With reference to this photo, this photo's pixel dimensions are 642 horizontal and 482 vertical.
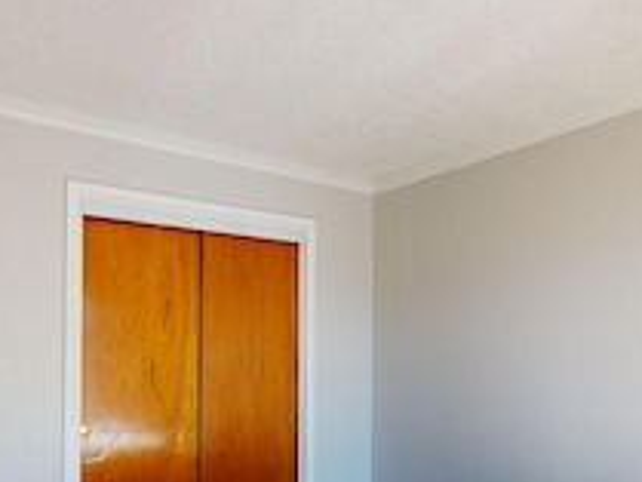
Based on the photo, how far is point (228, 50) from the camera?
2.77 m

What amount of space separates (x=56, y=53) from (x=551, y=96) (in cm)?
197

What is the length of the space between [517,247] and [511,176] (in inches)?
14.8

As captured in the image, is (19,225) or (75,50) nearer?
(75,50)

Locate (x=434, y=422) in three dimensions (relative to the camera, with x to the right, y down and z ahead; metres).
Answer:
(0.69, 1.07, 3.73)

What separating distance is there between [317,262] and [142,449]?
4.76 ft

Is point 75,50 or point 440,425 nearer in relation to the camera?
point 75,50

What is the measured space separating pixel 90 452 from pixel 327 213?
188 centimetres

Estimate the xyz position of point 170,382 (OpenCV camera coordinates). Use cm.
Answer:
(-76, 80, 382)

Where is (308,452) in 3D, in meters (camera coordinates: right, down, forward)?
(-0.04, 1.32, 4.04)

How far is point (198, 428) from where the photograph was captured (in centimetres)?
385

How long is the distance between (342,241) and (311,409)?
1.08 meters

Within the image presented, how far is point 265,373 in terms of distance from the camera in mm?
4092

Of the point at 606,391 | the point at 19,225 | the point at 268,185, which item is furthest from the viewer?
the point at 268,185

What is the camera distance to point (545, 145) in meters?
3.24

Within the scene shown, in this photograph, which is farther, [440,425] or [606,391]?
[440,425]

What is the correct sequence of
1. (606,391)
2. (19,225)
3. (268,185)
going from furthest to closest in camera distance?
1. (268,185)
2. (19,225)
3. (606,391)

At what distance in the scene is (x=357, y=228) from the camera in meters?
4.40

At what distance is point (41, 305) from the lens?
3461mm

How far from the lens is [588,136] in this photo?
3.00 m

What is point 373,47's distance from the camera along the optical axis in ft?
8.66

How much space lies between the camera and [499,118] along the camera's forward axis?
3201mm

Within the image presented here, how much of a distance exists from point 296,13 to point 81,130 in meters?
1.59
